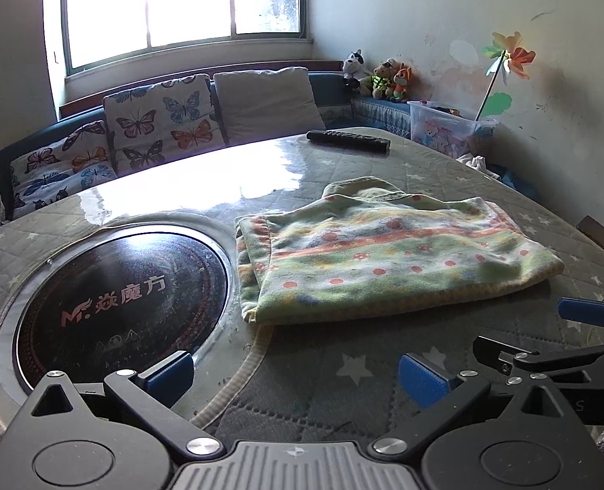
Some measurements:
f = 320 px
From the lens, the point at (464,241) is about 10.9 inches away.
The real-world distance between the point at (406,340) and the point at (307,18) is approximately 121.9 inches.
Of the point at (211,167) and the point at (307,18), the more distant from the viewpoint is the point at (307,18).
